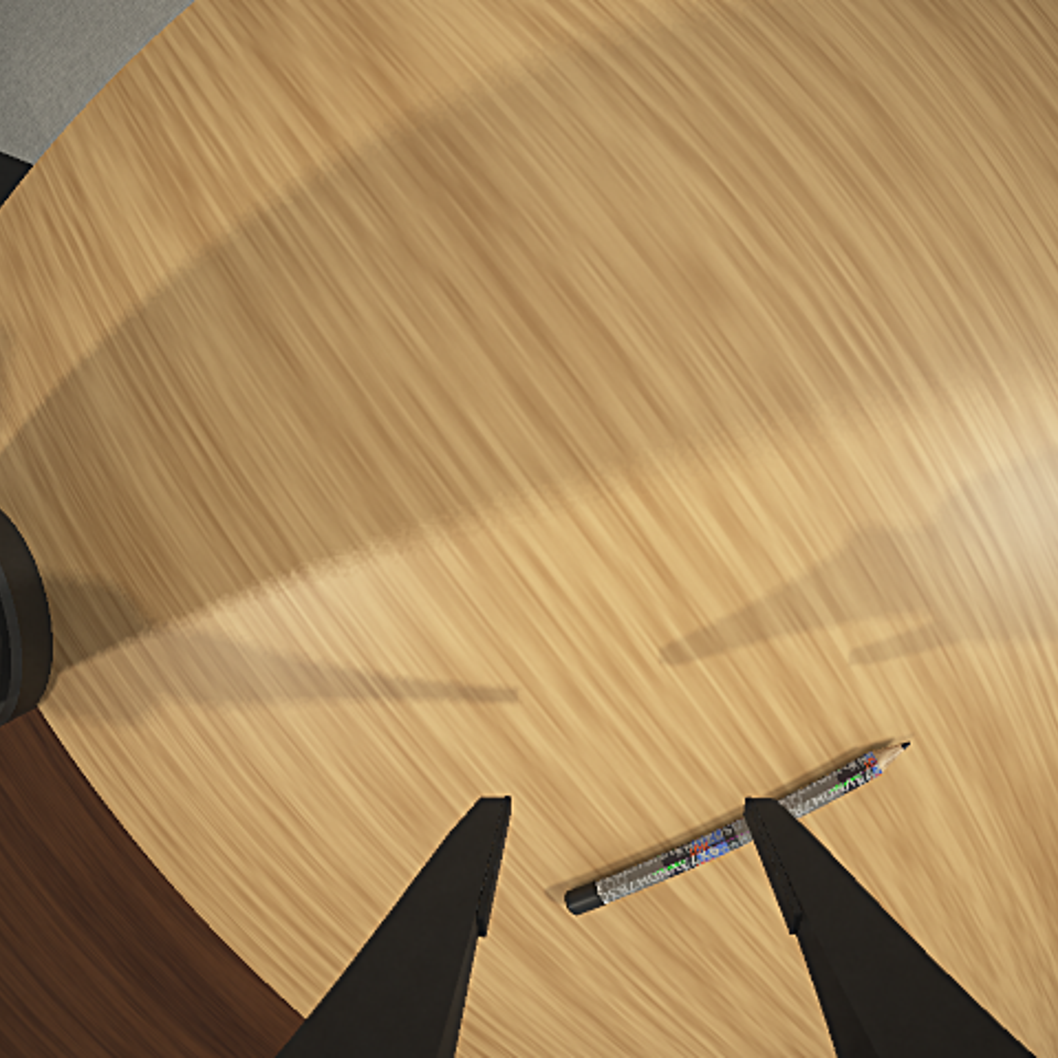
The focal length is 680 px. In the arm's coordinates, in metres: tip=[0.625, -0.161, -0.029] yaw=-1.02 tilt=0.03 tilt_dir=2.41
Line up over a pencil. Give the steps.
Pencil: pixel (728, 836)
Spot straight below the gripper: (622, 698)
Offset right in the image ≈ 0.033 m
Offset up in the image ≈ -0.042 m
Image right, in the arm's axes = (cos(yaw), sin(yaw)) = (cos(-1.02), sin(-1.02)) = (0.523, -0.852)
Image up, in the arm's axes = (-sin(yaw), cos(yaw)) = (0.852, 0.523)
Move = offset right * image right + offset up * image up = 0.033 * (0.523, -0.852) + (-0.042) * (0.852, 0.523) = (-0.019, -0.050) m
New position = tip + move = (0.625, -0.161) + (-0.019, -0.050) = (0.606, -0.211) m
Length of the move = sqrt((-0.019)^2 + (-0.050)^2) = 0.053 m
Lined up before moving (within 0.02 m)? 0.053 >= 0.02, so no
